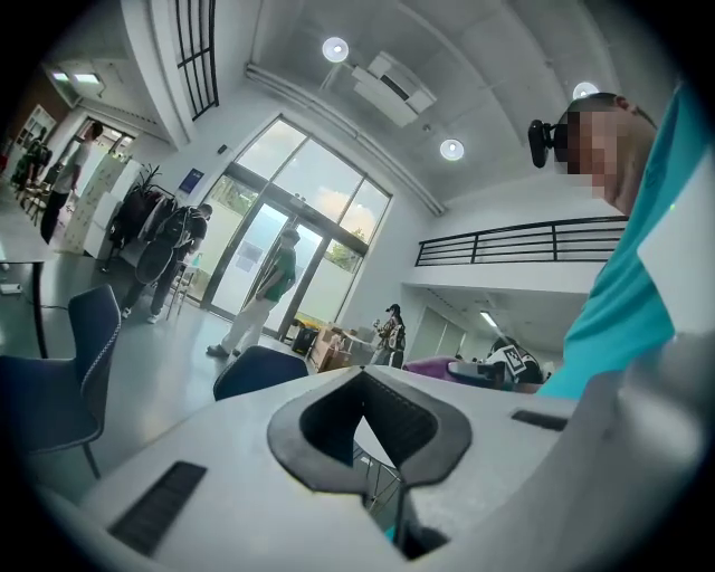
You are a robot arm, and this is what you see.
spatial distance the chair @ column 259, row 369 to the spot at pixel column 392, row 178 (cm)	469.9
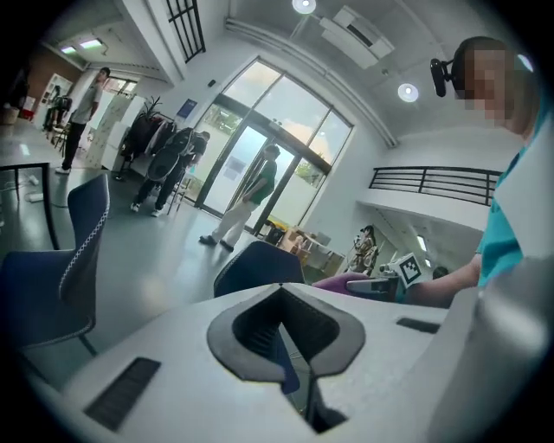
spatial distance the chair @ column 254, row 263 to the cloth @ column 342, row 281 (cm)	34.9
